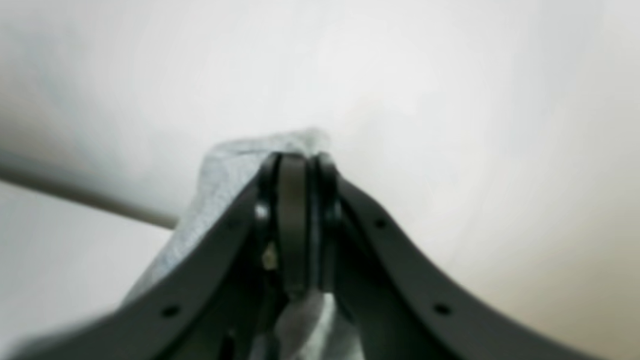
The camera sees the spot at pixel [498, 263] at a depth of 63.0 cm.
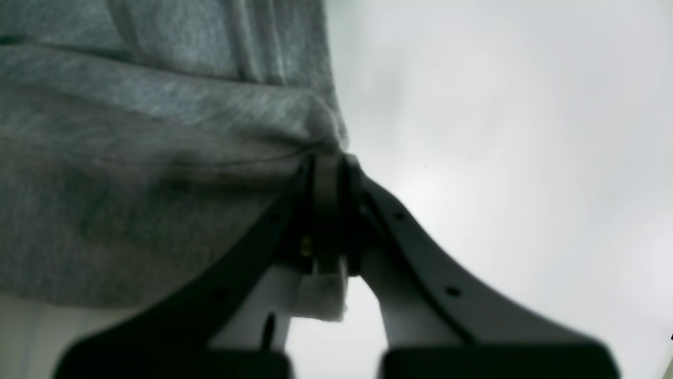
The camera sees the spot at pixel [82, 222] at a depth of 11.5 cm.
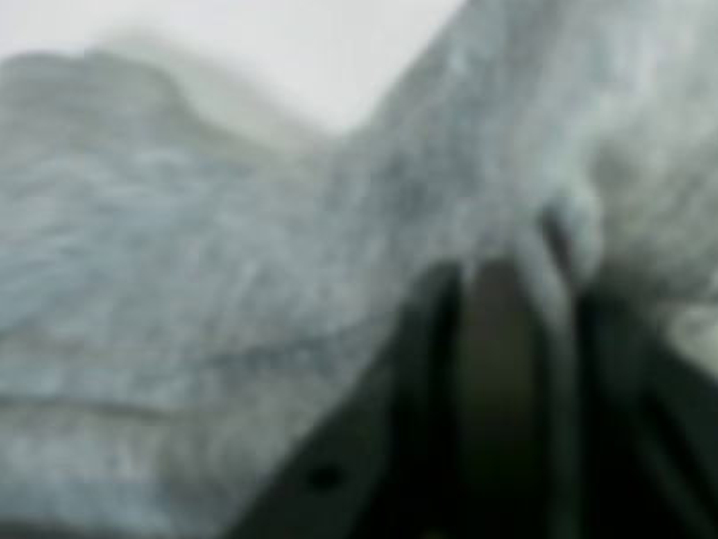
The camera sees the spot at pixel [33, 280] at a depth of 17.8 cm.
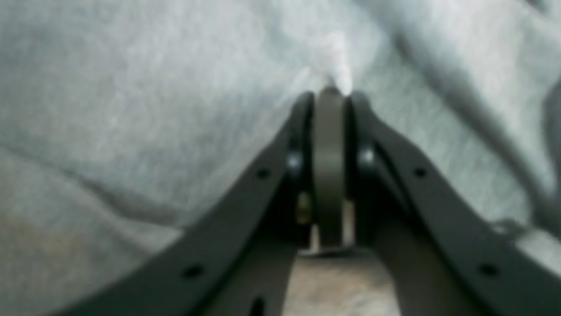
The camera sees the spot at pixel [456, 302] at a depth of 5.9 cm.
